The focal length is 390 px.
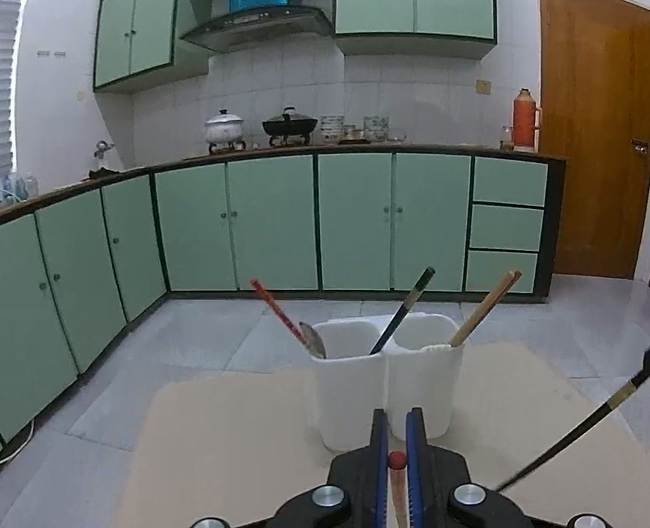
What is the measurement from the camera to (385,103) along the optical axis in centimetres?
215.1

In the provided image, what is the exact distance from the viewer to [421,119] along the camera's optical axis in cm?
213.9

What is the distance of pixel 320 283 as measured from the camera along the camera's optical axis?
200.3 centimetres

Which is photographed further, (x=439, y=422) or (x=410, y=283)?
(x=410, y=283)

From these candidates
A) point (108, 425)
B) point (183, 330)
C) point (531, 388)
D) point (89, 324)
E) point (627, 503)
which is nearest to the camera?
point (627, 503)

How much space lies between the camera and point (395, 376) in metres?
0.348

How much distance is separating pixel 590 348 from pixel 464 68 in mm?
1706

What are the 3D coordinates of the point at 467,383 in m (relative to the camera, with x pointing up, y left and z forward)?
(-0.156, -0.186, 0.466)

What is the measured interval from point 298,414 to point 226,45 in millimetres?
2330

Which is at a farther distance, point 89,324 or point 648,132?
point 648,132

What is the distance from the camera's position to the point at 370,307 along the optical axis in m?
1.900

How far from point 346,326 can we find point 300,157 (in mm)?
1536

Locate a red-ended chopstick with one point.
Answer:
(397, 484)

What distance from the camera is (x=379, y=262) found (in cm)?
191.0

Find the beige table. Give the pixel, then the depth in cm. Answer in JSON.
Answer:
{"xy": [207, 459], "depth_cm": 37.2}

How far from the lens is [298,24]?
5.964 ft

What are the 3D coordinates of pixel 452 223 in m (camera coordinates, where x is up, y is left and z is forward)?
(0.204, -0.601, 1.770)

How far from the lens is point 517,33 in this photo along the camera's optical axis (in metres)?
1.843

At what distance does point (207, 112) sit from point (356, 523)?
104.28 inches
